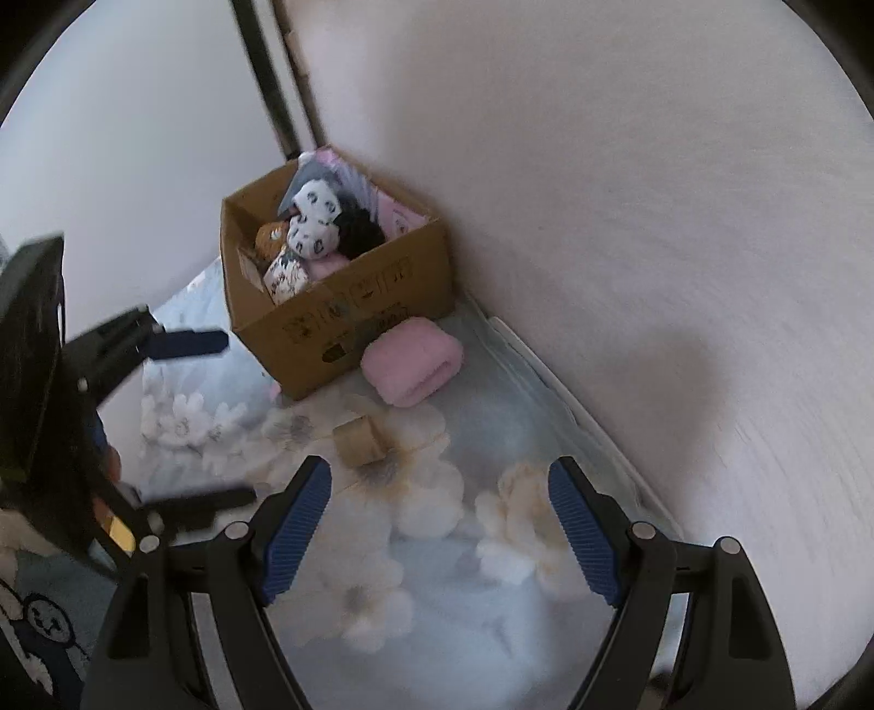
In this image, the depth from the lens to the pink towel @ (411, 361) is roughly 25.3 cm.
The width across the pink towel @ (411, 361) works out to 6.8 cm.
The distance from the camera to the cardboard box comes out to 24.5 cm.
